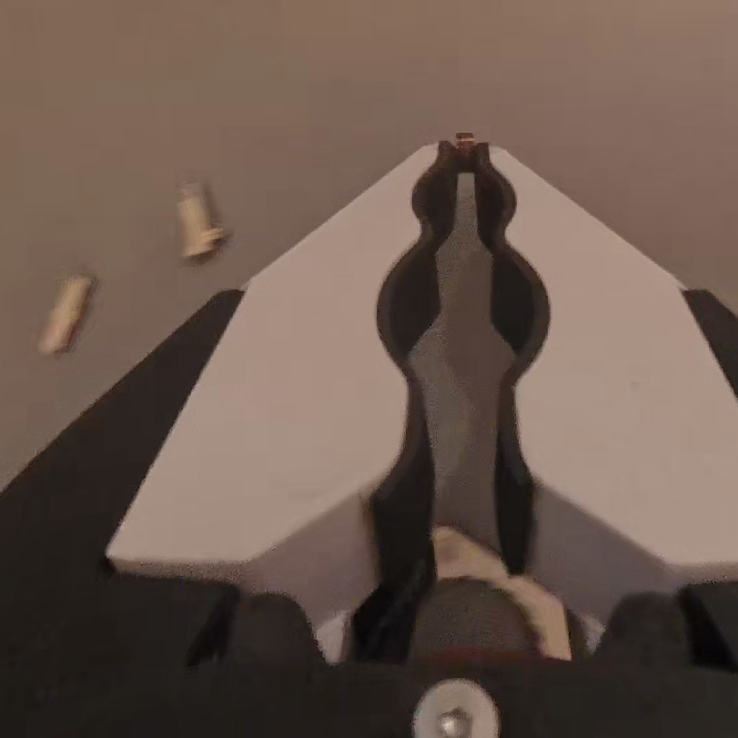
Prompt: camera to the spot at pixel column 639, row 306 distance pls
Round it.
Response: Around 0.09m.

Prompt: Determine the distance from the spot at pixel column 450, row 535 to the spot at pixel column 30, row 532. Round it.
Response: Straight line: 0.11m.

Prompt: Does the spot at pixel column 618, row 218 lie beyond 0.3m of the camera? Return a boolean.
Response: false

Prompt: Quick one: the spot at pixel column 150, row 175 or the spot at pixel column 375, row 715, which is farther out from the camera?
Response: The spot at pixel column 150, row 175, it's more distant.

Prompt: How far would I have to move to get from the spot at pixel column 150, row 175 to the spot at pixel column 639, row 306 in a straight line? Round it.
Response: Roughly 0.13m.

Prompt: Estimate how far from the lens the spot at pixel column 20, row 207 is. Round it.
Response: 0.19m from the camera.

